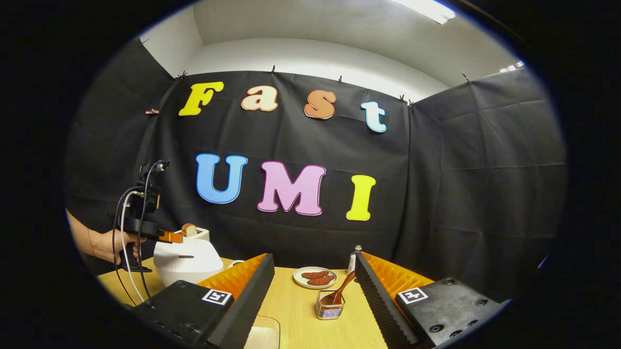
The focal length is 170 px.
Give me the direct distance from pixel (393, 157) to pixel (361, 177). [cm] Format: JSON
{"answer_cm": 32.2}
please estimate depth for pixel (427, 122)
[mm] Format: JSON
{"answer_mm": 1067}
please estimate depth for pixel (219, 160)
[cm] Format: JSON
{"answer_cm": 86.8}
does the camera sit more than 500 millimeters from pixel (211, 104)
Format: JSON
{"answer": true}
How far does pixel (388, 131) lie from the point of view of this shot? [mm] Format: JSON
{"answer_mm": 1144}
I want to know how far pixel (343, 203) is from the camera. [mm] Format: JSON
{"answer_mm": 978}
